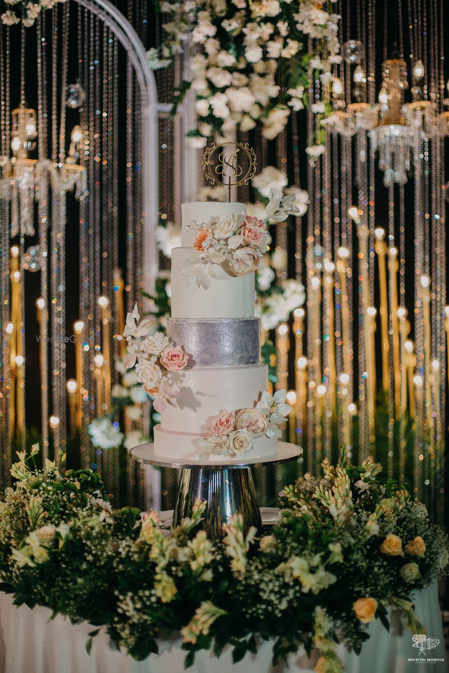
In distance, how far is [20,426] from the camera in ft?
15.6

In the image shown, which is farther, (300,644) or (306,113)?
(306,113)

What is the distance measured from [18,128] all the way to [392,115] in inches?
79.1

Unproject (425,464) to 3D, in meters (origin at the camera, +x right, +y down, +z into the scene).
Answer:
(1.29, 0.82, 4.68)

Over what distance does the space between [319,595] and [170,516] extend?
3.86 feet

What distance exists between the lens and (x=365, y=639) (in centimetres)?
215

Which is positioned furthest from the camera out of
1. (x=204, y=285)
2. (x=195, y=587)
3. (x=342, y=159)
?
(x=342, y=159)

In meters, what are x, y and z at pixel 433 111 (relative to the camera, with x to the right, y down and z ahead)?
(1.18, -1.27, 4.12)

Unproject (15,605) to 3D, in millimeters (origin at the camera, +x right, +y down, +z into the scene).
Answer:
(-666, 861, 2326)

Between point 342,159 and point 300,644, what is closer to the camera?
point 300,644

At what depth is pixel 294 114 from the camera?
15.6 ft

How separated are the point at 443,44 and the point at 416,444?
2.55 metres

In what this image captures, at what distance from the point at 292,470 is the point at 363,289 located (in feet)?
4.30

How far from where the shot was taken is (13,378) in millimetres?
4836

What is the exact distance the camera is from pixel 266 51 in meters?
4.04

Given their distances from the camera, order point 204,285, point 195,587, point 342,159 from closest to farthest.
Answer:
1. point 195,587
2. point 204,285
3. point 342,159

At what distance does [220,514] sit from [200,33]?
2619 millimetres

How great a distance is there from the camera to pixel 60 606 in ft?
7.22

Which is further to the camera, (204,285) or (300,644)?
(204,285)

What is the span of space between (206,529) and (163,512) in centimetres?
78

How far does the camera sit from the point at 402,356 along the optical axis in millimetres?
4742

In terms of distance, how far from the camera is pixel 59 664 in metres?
2.26

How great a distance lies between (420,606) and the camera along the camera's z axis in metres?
2.42
